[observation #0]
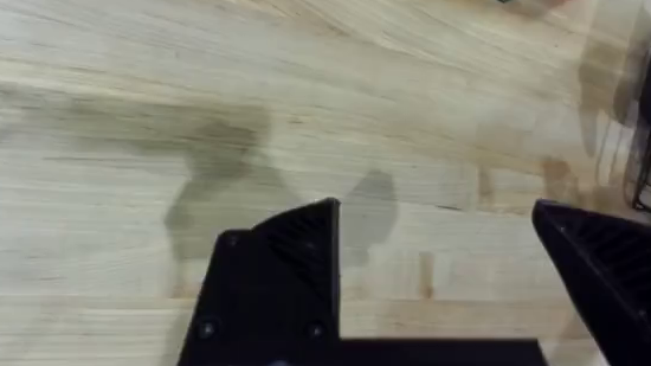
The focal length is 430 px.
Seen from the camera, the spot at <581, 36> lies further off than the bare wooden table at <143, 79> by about 17.7 centimetres.
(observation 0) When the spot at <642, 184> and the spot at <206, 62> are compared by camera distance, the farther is the spot at <642, 184>.
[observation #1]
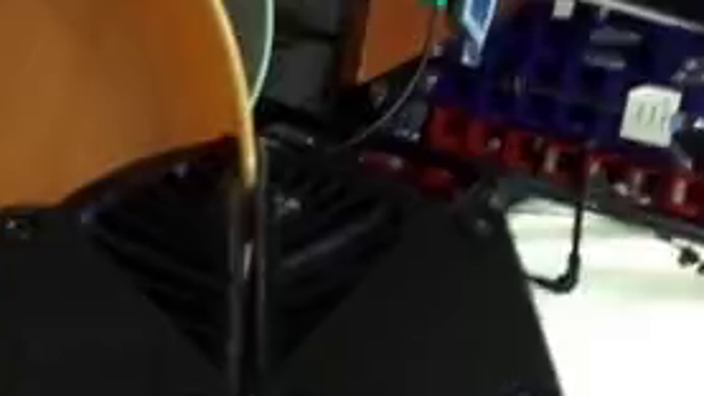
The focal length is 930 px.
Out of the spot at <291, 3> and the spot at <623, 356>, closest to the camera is the spot at <623, 356>.
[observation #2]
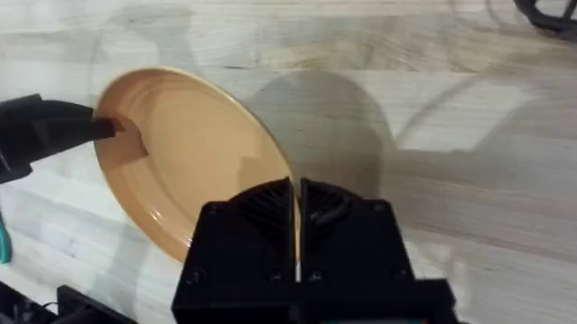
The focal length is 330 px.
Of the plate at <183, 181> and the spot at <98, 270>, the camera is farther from the spot at <98, 270>.
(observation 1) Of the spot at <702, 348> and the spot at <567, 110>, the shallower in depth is the spot at <702, 348>.
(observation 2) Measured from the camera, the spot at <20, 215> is 63.1 centimetres away.
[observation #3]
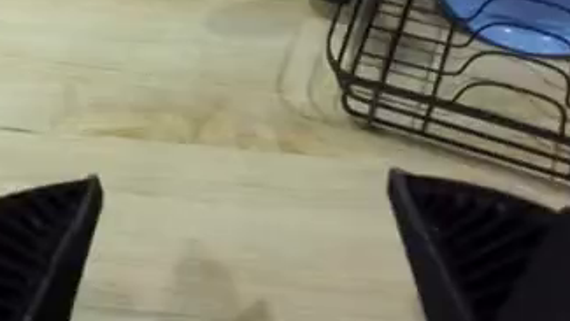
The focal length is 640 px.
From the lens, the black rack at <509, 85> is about 53.5 centimetres away.
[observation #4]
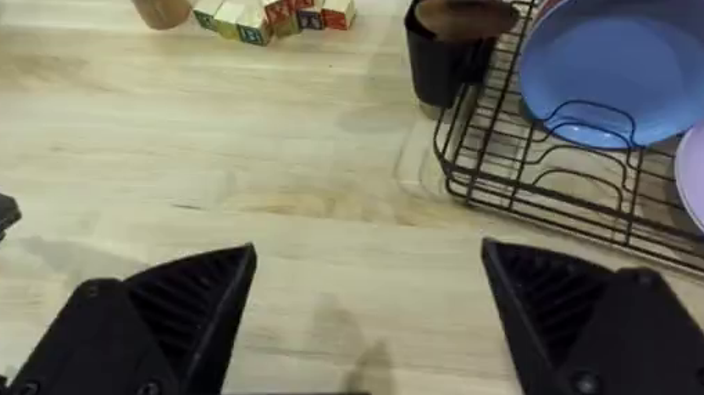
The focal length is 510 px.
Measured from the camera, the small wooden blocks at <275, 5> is 57.3 centimetres away.
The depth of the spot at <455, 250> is 49.0 centimetres.
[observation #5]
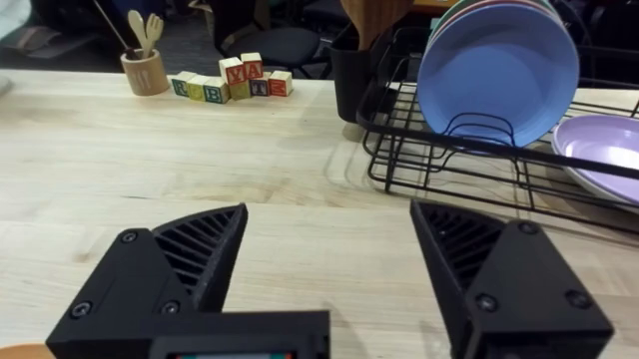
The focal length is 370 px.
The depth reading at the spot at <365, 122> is 36.1 centimetres.
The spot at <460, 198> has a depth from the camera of 41.5 centimetres.
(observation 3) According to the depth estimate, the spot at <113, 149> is 50.7 centimetres from the camera.
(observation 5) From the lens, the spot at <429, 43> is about 46.1 centimetres away.
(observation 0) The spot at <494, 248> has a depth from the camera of 44.4 centimetres.
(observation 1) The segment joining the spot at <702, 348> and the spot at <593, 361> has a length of 25.7 centimetres.
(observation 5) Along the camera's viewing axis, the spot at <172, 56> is 271.5 centimetres out.
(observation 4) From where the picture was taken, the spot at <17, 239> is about 52.7 centimetres away.
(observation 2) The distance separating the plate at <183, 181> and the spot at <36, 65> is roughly 48.0 centimetres.
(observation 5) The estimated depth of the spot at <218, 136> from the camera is 51.3 centimetres.
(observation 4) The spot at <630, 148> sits 52.0 centimetres from the camera.
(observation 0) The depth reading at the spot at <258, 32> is 35.0 centimetres.
